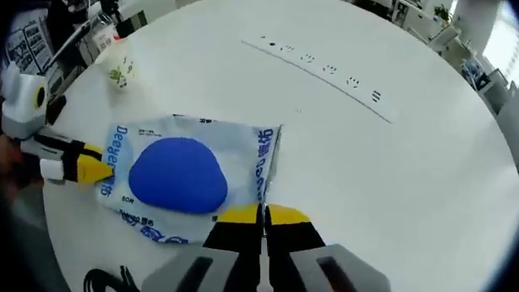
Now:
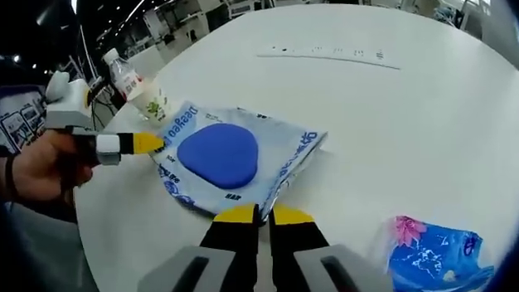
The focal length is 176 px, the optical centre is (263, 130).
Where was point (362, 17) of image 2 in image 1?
[383, 38]
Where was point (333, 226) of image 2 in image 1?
hidden
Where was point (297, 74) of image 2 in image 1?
[265, 83]
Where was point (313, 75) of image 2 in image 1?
[282, 92]
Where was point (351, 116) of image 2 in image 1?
[289, 168]
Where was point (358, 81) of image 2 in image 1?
[327, 123]
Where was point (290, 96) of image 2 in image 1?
[240, 111]
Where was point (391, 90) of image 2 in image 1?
[360, 151]
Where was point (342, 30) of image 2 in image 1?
[352, 45]
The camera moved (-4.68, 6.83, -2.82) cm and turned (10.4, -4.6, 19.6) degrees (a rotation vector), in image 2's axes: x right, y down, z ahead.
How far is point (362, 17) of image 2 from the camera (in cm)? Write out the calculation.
Match in image 1: (383, 38)
Lens distortion: too large to triangulate
Depth by eye ≈ 41.7 cm
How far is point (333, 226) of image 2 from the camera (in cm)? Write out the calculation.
Match in image 1: hidden, so can't triangulate
Depth by eye ≈ 11.7 cm
